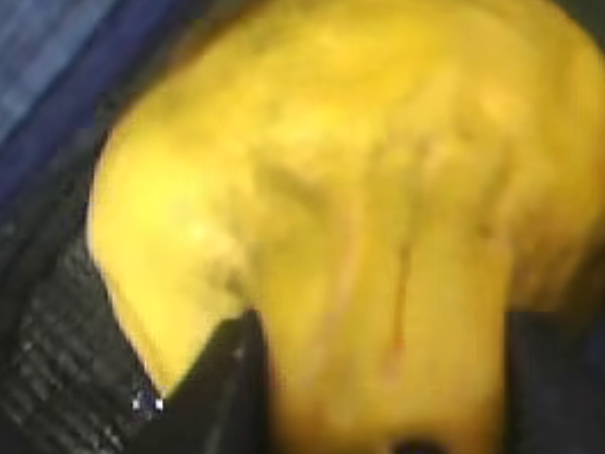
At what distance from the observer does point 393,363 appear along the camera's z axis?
9.9cm

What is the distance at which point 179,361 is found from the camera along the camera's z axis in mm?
125

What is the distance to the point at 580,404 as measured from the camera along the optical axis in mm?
96

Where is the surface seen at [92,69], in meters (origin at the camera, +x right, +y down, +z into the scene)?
(-0.024, -0.018, 0.131)

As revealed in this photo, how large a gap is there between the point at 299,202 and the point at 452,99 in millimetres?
19

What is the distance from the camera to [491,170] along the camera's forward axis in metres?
0.112

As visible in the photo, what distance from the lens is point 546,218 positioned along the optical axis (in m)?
0.113

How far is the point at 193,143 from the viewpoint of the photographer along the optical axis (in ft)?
0.392

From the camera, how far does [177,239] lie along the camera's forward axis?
0.387 feet

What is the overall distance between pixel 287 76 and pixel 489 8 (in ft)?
0.078

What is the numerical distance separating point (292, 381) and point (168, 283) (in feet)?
0.081

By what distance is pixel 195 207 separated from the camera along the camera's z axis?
4.59 inches

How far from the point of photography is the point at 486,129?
0.113m

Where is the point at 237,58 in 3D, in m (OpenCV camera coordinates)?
(-0.007, -0.018, 0.122)

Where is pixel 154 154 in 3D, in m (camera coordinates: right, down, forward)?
(-0.016, -0.008, 0.123)
